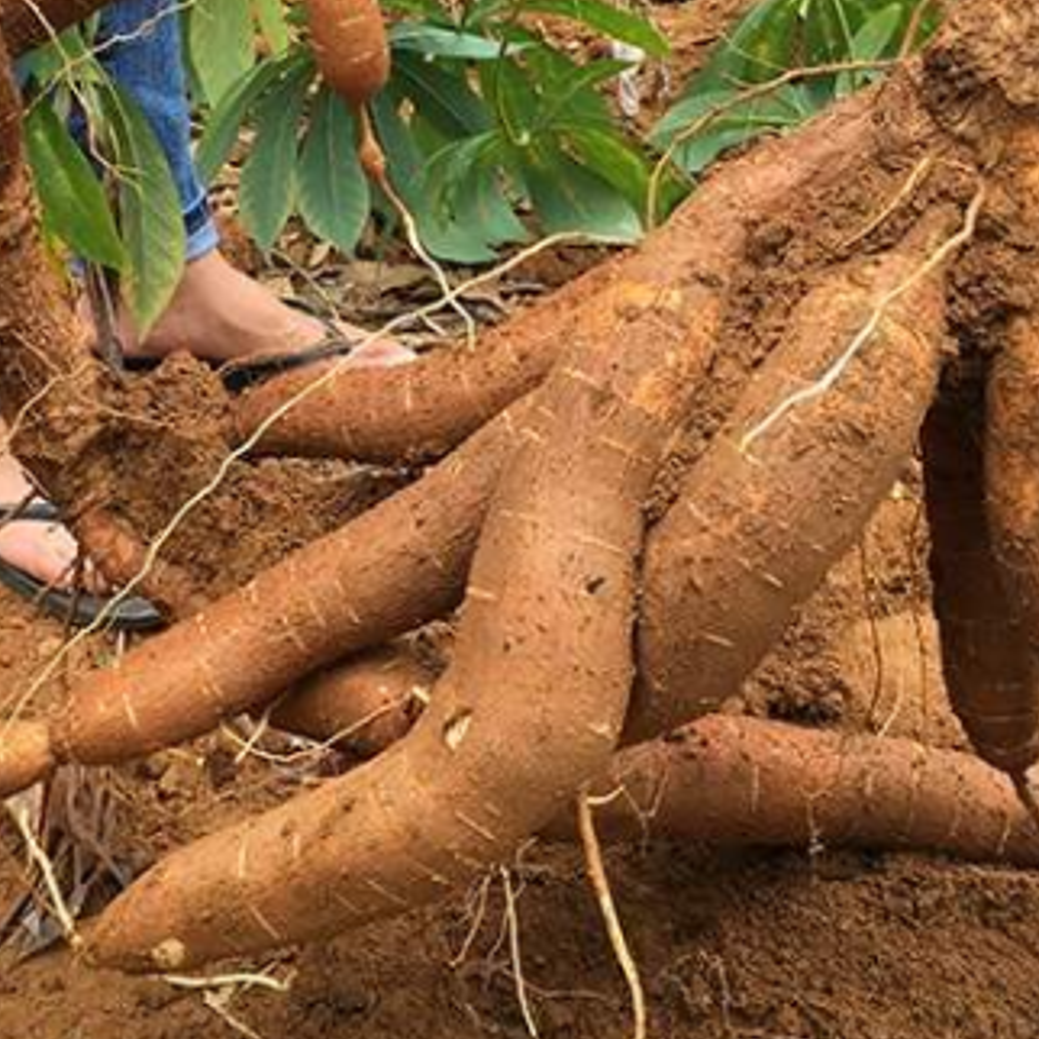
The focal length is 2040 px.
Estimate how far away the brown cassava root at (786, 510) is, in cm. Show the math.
Edge pixels: (943, 247), (625, 728)
True size ≈ 29.7 cm
Apparent size = √((943 − 625)² + (728 − 247)²) = 577 px
Distance = focal length × true size ÷ apparent size = 2040 × 29.7 ÷ 577 = 105.0 cm
